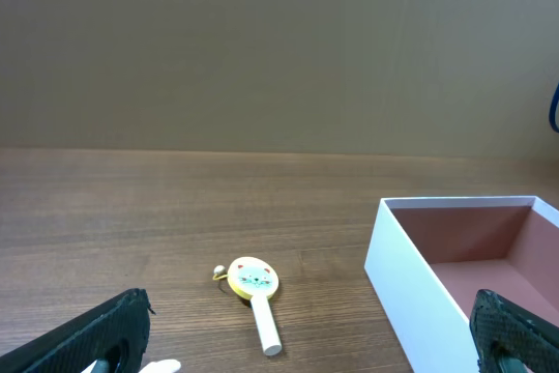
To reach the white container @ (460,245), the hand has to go right.
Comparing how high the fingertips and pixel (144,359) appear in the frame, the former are higher.
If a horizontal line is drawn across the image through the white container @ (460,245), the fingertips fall below it.
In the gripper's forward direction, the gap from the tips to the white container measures 9.5 inches.
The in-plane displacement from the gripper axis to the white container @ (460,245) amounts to 6.5 inches to the right and 6.0 inches down.
